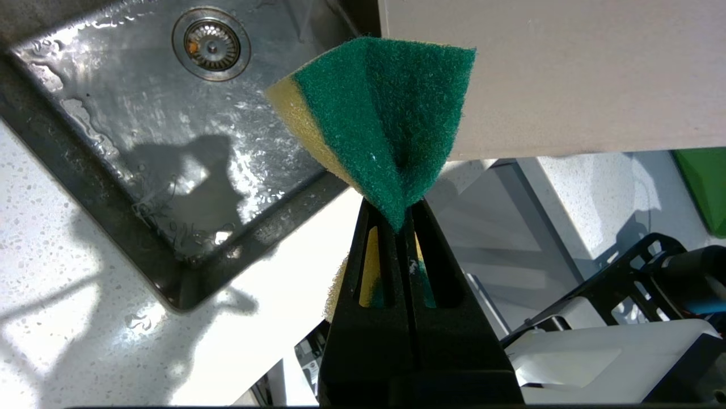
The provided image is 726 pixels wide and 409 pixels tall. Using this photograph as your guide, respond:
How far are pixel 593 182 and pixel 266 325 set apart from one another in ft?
1.784

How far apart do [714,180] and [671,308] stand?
326 mm

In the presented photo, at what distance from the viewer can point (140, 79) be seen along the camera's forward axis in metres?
0.477

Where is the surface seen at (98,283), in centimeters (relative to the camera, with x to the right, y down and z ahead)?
(-24.1, 6.7, 33.5)

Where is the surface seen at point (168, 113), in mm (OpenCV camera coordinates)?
(-254, -127, 483)

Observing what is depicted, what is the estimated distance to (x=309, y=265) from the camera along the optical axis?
41.3 cm

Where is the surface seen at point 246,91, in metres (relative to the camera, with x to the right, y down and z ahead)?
(-0.165, -0.170, 0.526)

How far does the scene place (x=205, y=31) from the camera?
0.515 m

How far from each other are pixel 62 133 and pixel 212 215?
185 millimetres

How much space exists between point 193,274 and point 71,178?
0.163 m

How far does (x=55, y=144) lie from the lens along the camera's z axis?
389mm

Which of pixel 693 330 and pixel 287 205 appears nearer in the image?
pixel 693 330

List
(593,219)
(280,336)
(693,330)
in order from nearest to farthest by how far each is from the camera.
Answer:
(693,330) < (280,336) < (593,219)

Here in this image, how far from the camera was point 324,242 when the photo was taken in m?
0.422

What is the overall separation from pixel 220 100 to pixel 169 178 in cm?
12.8

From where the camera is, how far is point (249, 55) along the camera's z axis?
53.2 centimetres

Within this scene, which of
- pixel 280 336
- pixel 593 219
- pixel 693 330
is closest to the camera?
pixel 693 330

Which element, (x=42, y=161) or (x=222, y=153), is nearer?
(x=42, y=161)

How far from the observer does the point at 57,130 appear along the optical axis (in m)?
0.405

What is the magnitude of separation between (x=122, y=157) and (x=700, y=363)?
59.5cm

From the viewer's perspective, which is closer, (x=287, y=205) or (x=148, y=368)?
(x=148, y=368)

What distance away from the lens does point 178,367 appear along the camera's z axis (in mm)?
360

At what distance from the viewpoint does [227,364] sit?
378mm
